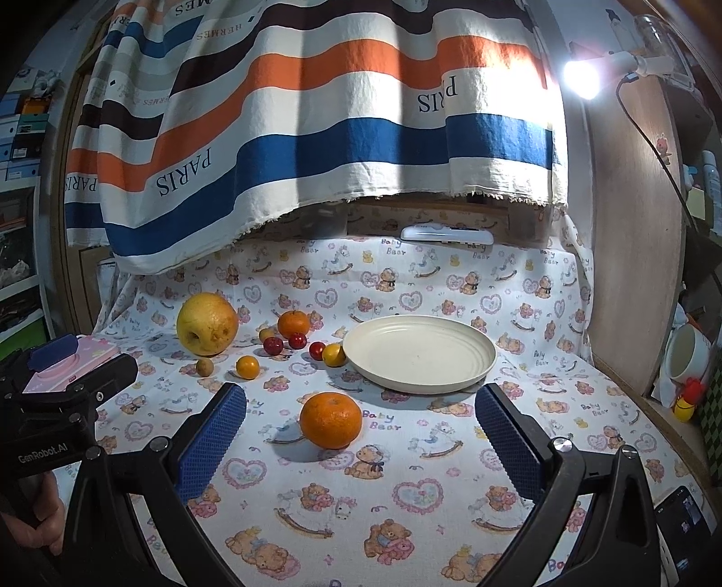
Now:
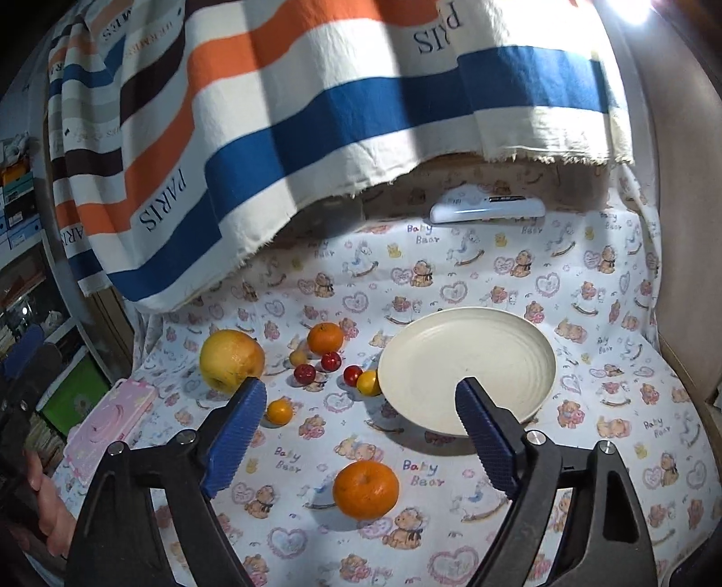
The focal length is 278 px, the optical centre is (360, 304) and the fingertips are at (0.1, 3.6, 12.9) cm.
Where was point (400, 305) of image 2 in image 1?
[364, 305]
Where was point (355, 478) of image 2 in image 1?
[325, 399]
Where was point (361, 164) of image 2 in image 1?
[360, 179]
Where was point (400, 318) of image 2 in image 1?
[362, 317]
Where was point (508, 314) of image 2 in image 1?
[458, 323]
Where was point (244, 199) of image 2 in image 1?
[266, 181]
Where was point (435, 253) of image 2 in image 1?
[400, 264]
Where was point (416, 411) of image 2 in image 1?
[374, 376]
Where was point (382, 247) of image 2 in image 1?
[358, 252]
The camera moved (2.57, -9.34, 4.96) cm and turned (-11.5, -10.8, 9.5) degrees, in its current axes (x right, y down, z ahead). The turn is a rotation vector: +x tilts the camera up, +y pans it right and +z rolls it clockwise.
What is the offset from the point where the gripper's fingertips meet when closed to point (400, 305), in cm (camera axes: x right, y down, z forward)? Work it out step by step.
In image 1: (364, 305)
Lens distortion: small
Without the rotation = (364, 305) rotated by (11.5, 10.8, -9.5) degrees = (413, 243)
Disparity in y = 243 - 305 = -62 px
Pixels from centre = 243 - 304 = -61 px
Depth = (focal length × move down - pixels from centre × move ahead) / disparity = (278 × (-9.34) - (-61) × 4.96) / (-62) = (-2596.52 - (-302.56)) / (-62) = -2293.96 / (-62) = 37.0 cm
Right of the camera = (x - centre x) × depth / focal length = (400 - 360) × 37.0 / 278 = 5.3 cm
Down from the camera = (y - centre y) × depth / focal length = (305 - 304) × 37.0 / 278 = 0.1 cm
From the fingertips = (right, down, depth) - fingertips = (5.3, 0.1, 37.0) - (0.1, 3.6, 12.9) = (5.2, -3.5, 24.1) cm
Would the fingertips close on that exact spot? no
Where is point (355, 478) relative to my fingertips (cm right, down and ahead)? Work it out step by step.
In image 1: (325, 399)
Lens distortion: too large to triangulate
Estimated depth ≈ 17.4 cm
Right of the camera ≈ -0.4 cm
Down from the camera ≈ 12.7 cm
From the fingertips = (right, down, depth) - fingertips = (-0.4, 12.7, 17.4) - (0.1, 3.6, 12.9) = (-0.5, 9.1, 4.5) cm
Would the fingertips close on that exact spot? no
